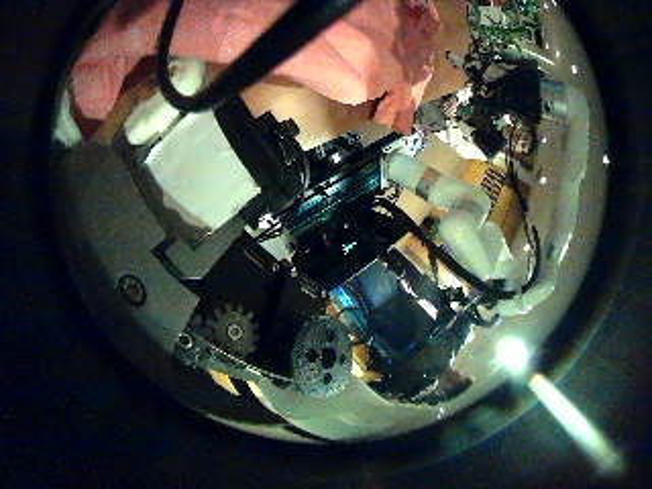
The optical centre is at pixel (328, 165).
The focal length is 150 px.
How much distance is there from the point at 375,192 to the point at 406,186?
0.123 metres

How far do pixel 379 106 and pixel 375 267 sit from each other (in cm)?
78.1

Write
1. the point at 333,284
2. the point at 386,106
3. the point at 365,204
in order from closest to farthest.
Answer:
the point at 386,106, the point at 333,284, the point at 365,204

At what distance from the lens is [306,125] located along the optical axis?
0.771ft

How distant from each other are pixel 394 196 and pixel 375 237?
21.4cm

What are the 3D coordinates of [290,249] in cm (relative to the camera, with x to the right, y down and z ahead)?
(-11.5, 25.6, 42.3)

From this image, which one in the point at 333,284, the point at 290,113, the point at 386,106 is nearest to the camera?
the point at 290,113

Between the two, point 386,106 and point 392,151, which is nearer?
point 386,106

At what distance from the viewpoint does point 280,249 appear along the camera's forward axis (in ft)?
1.066

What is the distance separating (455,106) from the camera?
75.6 cm

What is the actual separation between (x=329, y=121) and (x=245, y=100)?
132 millimetres

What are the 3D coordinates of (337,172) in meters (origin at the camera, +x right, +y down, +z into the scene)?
(0.023, 0.018, 0.393)

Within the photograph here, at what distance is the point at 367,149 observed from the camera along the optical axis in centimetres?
43.6

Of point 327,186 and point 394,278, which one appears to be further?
point 394,278

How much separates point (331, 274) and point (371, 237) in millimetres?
156

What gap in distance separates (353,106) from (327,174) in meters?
0.188

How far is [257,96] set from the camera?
180 mm

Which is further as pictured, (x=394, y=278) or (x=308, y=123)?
(x=394, y=278)

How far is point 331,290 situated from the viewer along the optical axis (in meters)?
0.317

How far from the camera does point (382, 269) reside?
0.670 meters

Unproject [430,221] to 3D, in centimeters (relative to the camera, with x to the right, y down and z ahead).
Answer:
(295.9, 161.9, 377.4)

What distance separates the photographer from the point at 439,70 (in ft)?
1.117

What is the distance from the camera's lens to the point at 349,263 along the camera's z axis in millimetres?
382
